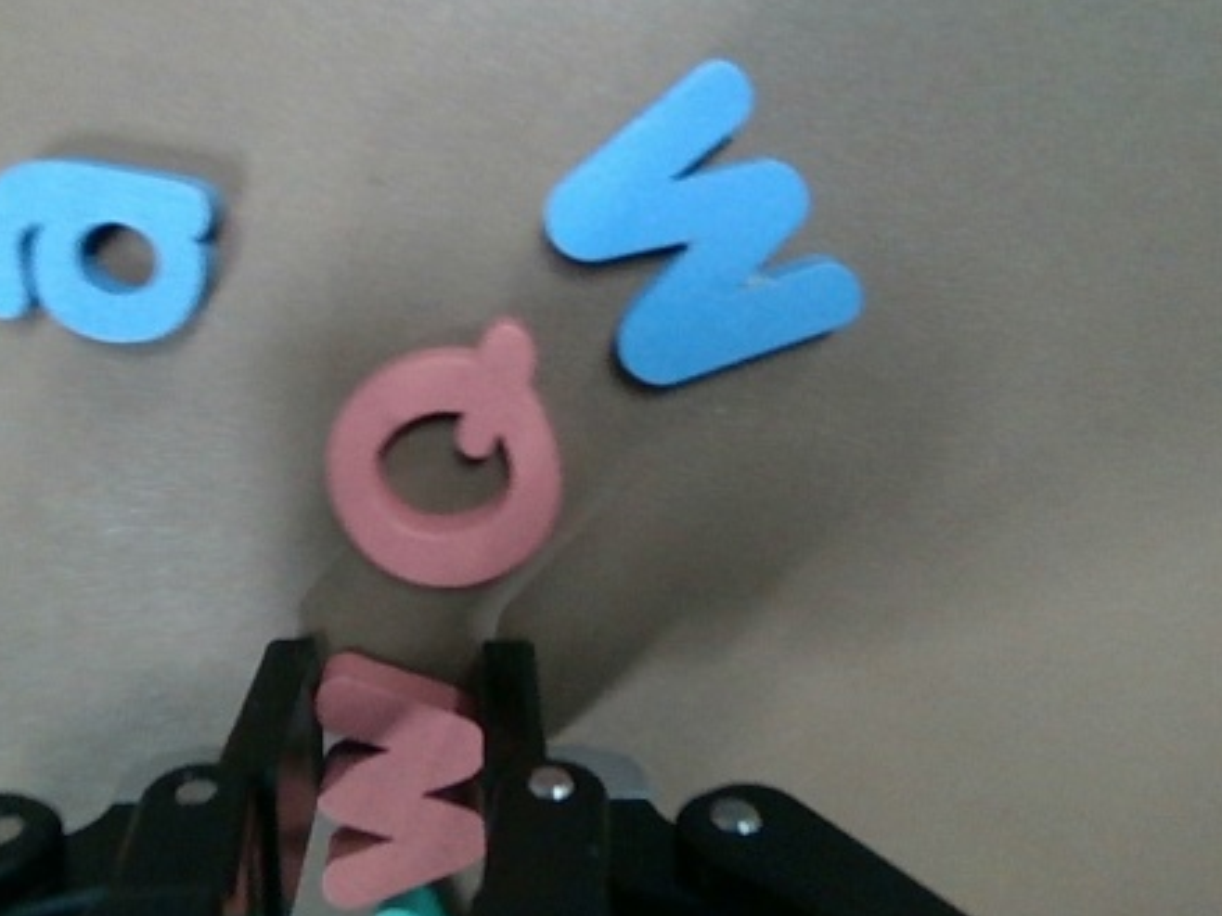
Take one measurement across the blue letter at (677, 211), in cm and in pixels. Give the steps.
Real size ≈ 3.5 cm
Opposite edges: (629, 124), (757, 356)
Apparent size = √((757 - 629)² + (356 - 124)²) = 265 px
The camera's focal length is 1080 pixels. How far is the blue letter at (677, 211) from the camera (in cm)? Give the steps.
Depth = focal length × real size / apparent size = 1080 × 3.5 / 265 = 14.3 cm
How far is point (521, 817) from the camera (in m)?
0.11
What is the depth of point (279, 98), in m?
0.15
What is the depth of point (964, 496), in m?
0.15
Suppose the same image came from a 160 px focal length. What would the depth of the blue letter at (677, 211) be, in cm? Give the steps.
Depth = focal length × real size / apparent size = 160 × 3.5 / 265 = 2.1 cm
